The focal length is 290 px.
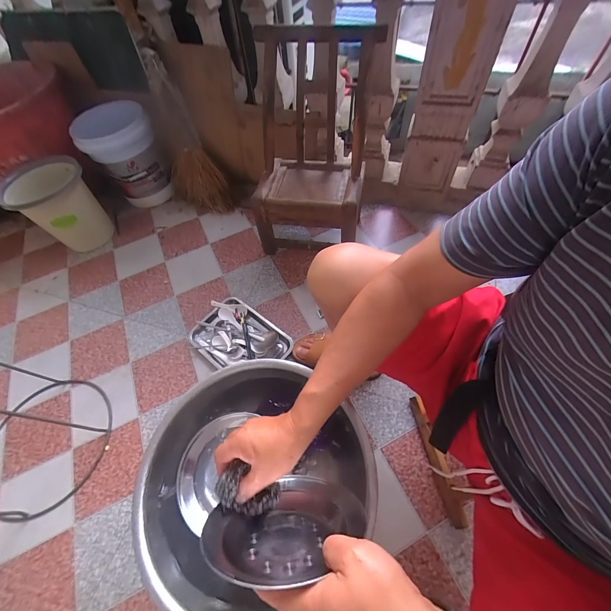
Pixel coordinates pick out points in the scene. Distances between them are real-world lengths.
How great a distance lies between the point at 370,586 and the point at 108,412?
0.859 metres

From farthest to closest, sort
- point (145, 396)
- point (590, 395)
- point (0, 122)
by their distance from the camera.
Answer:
point (0, 122) > point (145, 396) > point (590, 395)

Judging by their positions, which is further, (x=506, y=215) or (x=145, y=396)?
(x=145, y=396)

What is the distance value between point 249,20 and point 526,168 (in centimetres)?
119.3

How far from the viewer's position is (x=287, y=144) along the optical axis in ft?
3.464

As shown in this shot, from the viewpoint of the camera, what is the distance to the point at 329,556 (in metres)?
0.279

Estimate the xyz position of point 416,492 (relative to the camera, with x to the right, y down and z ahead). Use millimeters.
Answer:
(264, 445, 682)

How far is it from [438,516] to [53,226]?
1530 millimetres

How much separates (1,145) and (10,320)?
669mm

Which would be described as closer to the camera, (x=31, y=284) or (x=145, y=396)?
(x=145, y=396)

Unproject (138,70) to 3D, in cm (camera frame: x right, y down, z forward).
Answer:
(-64.1, -90.3, 110.1)

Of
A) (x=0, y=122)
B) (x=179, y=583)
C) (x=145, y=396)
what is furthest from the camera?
(x=0, y=122)

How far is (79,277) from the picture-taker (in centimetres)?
113.0

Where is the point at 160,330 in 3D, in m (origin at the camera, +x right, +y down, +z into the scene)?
(-0.493, 0.086, 0.978)

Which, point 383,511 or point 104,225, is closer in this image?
point 383,511

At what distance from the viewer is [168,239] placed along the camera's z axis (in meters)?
1.214

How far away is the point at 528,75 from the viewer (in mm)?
774

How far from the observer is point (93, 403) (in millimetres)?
834

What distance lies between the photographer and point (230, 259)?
113.8cm

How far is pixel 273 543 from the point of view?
34.6cm

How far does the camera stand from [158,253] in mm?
1188

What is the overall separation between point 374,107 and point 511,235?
89.7 centimetres

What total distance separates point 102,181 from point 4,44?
93.0cm
